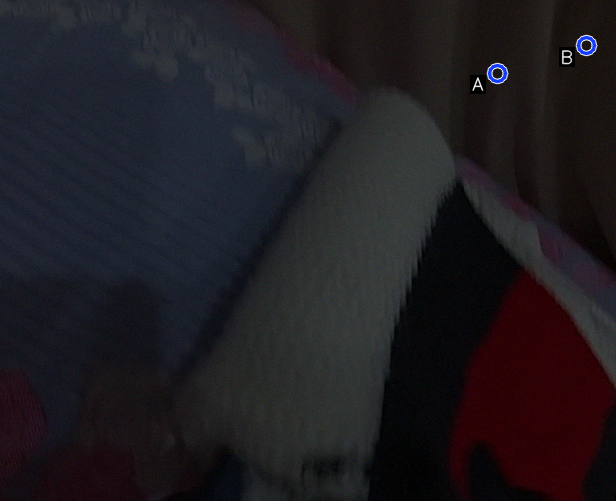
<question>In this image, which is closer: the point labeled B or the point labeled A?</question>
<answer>the point labeled B</answer>
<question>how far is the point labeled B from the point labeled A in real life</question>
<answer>0.067 m</answer>
